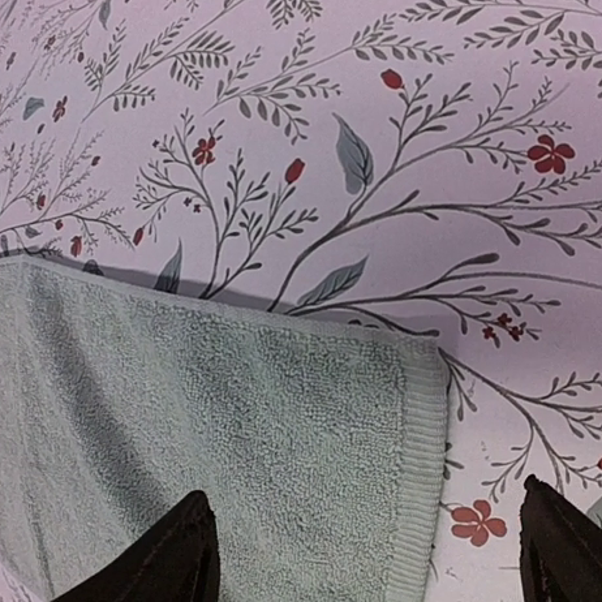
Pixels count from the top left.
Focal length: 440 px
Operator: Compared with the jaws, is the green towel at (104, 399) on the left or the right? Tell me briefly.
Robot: That's left.
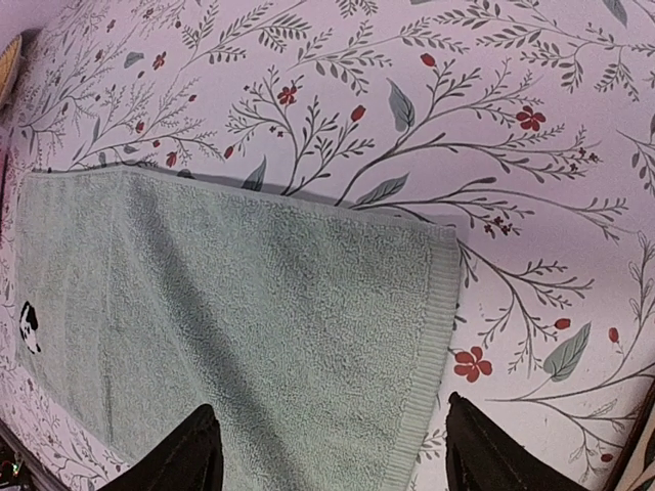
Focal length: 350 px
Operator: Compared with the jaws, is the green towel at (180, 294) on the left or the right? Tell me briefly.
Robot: That's left.
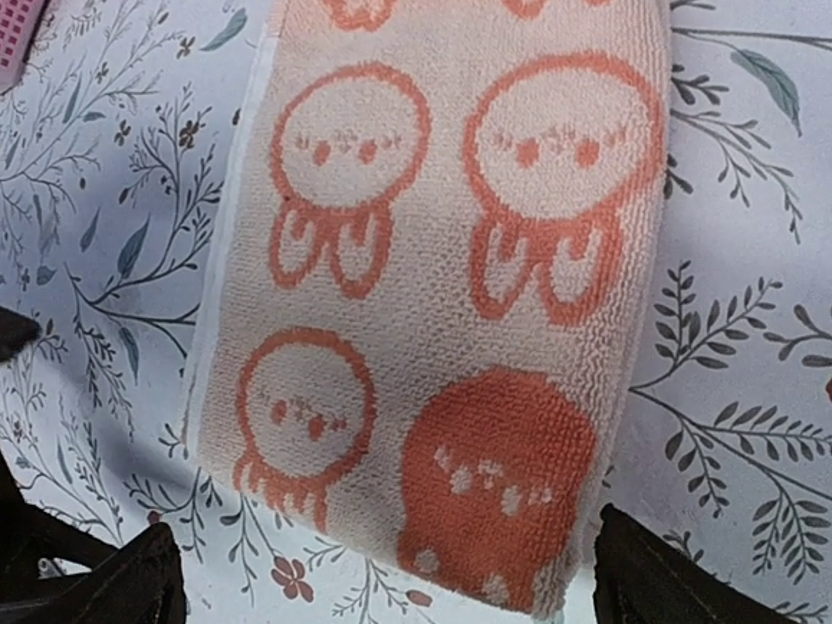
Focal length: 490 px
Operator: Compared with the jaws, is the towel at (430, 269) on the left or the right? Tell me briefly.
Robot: That's right.
